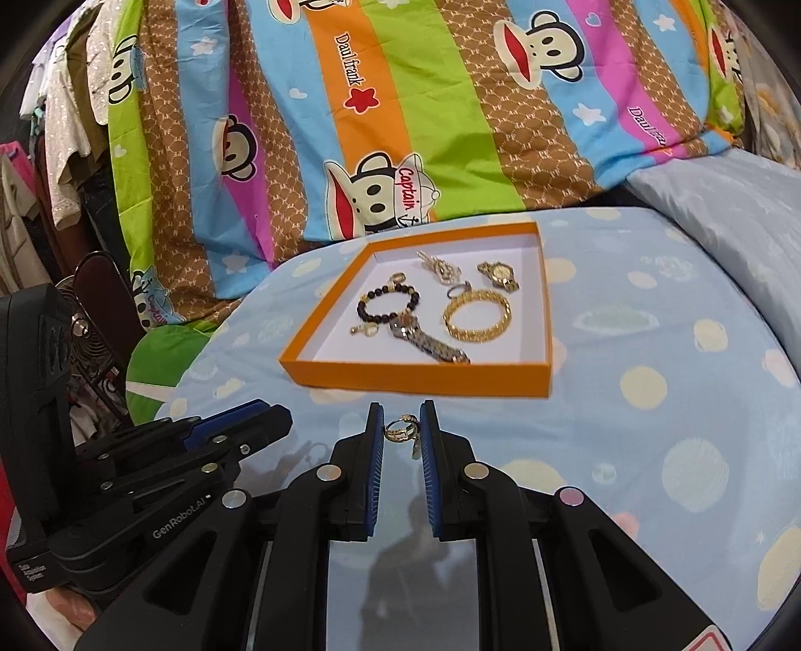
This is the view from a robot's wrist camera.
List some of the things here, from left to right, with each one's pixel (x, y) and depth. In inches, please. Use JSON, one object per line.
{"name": "black bead bracelet", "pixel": [392, 287], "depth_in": 12.9}
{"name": "silver ring", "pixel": [397, 434], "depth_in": 5.0}
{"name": "silver wristwatch", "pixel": [405, 326], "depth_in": 10.4}
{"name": "gold bracelet", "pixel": [474, 336], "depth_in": 9.2}
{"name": "gold watch", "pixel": [501, 275], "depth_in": 10.7}
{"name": "orange box", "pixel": [523, 368], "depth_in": 6.5}

